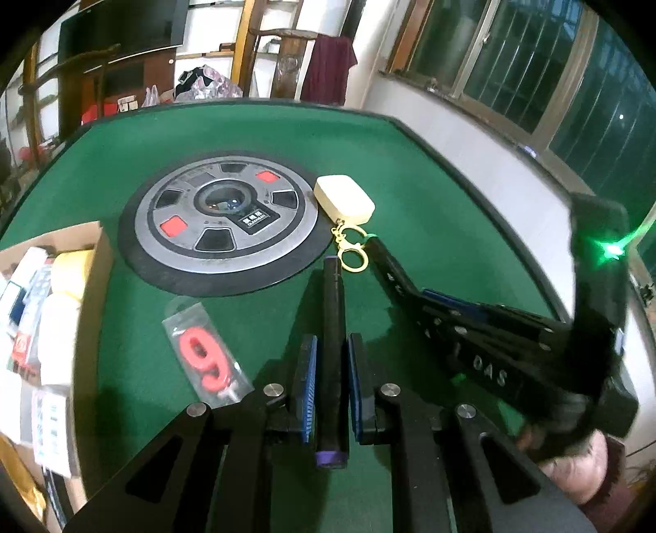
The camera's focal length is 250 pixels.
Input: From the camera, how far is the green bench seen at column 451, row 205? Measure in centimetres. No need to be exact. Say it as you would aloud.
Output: thirty-five centimetres
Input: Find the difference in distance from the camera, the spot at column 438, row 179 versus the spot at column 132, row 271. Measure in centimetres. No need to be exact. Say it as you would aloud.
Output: twenty-four centimetres
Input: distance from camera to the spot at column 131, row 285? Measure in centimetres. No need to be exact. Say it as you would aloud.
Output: fifteen centimetres
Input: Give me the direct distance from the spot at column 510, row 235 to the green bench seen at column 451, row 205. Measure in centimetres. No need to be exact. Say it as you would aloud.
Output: twelve centimetres
